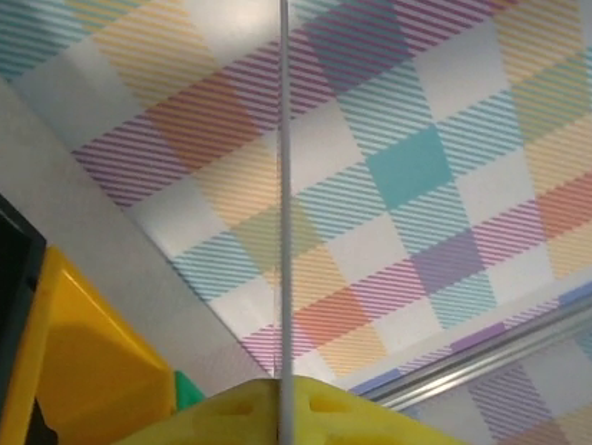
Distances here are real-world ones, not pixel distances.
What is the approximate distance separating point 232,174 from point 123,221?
0.412 feet

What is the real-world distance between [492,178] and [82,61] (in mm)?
487

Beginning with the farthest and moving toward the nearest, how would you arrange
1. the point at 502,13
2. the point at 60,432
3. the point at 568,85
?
1. the point at 568,85
2. the point at 502,13
3. the point at 60,432

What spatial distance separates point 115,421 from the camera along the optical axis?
32.1 cm

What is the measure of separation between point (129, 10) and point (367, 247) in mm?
402

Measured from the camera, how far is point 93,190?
540mm

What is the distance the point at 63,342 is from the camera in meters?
0.30

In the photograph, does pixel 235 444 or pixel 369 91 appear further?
pixel 369 91

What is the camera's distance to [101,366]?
318 millimetres

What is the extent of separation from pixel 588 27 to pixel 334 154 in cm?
29.8

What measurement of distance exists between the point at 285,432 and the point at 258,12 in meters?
0.50

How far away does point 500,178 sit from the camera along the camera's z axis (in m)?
0.70

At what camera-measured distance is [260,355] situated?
0.80 meters

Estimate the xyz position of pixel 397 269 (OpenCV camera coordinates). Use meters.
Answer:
(0.135, 0.062, 0.760)

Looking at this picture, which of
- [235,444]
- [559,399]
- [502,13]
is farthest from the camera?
[559,399]

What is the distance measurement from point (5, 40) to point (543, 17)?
0.52 meters

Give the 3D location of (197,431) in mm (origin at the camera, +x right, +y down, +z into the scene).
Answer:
(-13, 27, 72)

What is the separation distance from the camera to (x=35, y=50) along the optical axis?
0.48 metres

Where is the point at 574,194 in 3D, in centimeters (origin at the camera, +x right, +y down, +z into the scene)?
(36.1, -3.7, 74.2)

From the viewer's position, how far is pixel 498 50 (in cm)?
58.9

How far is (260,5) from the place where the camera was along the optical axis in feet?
1.67

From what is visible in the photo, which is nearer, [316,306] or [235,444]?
[235,444]

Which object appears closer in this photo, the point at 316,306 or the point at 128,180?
the point at 128,180
